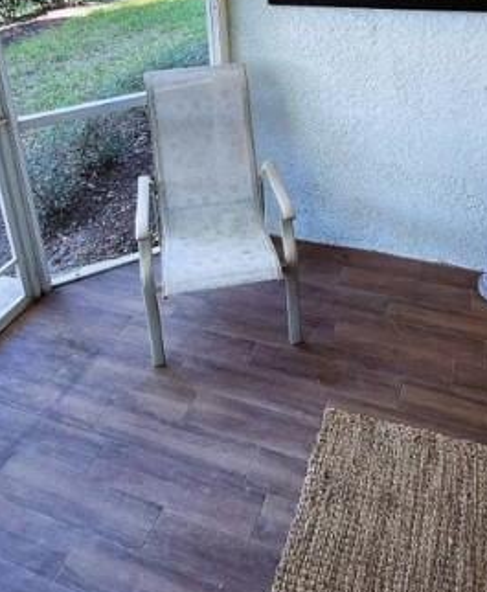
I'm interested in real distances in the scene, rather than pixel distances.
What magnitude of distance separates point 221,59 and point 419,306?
1.40 m

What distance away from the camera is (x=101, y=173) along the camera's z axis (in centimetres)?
286

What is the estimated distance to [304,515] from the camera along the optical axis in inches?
77.6

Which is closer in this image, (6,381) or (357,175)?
(6,381)

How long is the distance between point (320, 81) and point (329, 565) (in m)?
1.84

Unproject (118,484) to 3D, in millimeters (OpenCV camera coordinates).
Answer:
(-387, 550, 2079)

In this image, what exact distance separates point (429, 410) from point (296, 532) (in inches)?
25.2

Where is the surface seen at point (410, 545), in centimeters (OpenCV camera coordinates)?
(45, 64, 189)

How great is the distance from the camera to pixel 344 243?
310cm

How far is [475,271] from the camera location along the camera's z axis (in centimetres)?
288

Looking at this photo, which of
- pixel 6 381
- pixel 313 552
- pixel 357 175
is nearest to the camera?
pixel 313 552

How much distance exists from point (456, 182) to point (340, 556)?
1576 millimetres

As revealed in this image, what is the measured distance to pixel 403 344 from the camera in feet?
8.28

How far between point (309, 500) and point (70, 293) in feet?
4.68

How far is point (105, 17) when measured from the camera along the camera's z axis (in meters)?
2.49

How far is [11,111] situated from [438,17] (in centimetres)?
170

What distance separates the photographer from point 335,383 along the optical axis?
237cm

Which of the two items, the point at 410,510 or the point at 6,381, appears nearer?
the point at 410,510

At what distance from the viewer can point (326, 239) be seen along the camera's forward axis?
3.13 m

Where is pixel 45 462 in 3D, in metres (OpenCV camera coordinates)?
(-0.64, 0.51, 2.15)

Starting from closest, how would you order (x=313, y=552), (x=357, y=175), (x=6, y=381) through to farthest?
(x=313, y=552), (x=6, y=381), (x=357, y=175)

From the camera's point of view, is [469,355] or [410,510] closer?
[410,510]

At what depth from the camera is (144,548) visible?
1915 mm
